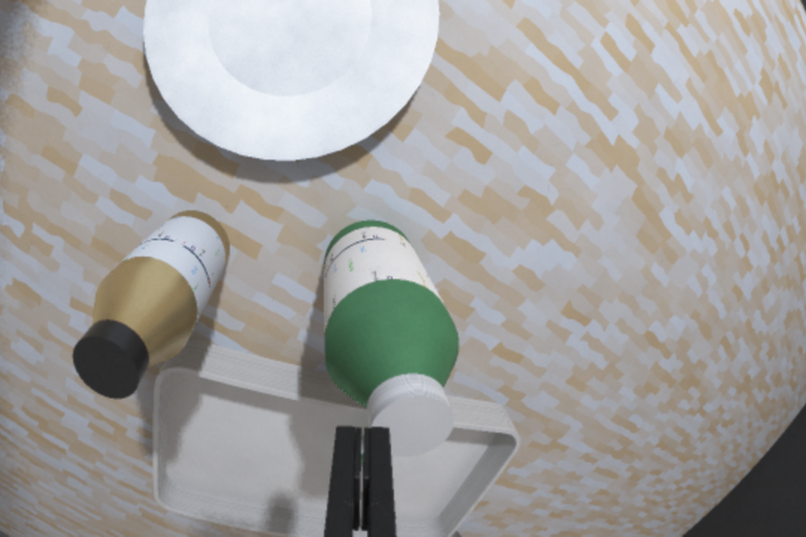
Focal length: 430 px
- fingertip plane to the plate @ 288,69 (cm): 14.4
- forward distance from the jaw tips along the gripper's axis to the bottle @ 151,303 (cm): 5.0
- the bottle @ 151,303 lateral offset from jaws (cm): 8.9 to the left
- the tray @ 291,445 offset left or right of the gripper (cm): 6.4 to the left
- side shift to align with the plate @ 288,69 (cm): 4.5 to the left
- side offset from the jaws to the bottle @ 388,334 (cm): 1.0 to the right
